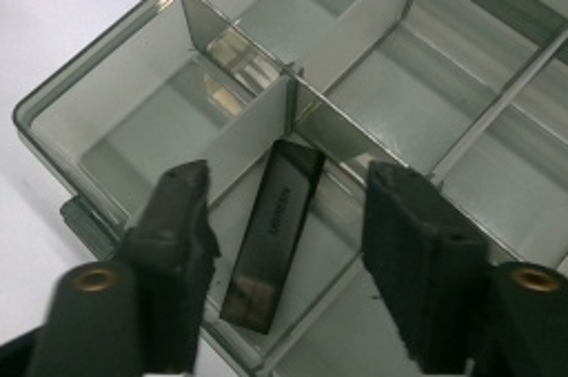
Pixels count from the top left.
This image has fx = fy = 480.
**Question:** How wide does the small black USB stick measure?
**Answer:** approximately 1.6 centimetres

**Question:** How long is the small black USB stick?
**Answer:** approximately 6.0 centimetres

